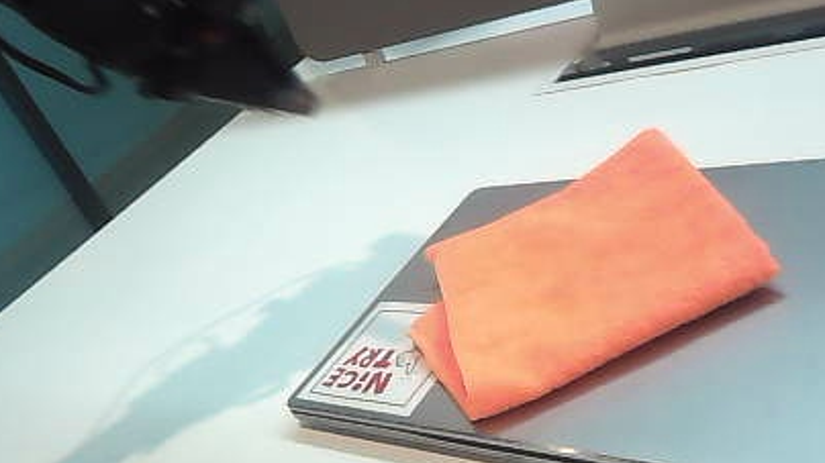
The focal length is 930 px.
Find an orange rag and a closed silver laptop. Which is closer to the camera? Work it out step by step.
Orange rag: pixel (599, 266), depth ≈ 48.7 cm
Closed silver laptop: pixel (803, 317), depth ≈ 40.9 cm
Comparison: 40.9 < 48.7
Closer to the camera: closed silver laptop
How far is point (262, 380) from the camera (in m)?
0.630
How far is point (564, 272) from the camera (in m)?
0.497
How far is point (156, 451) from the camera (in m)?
0.621
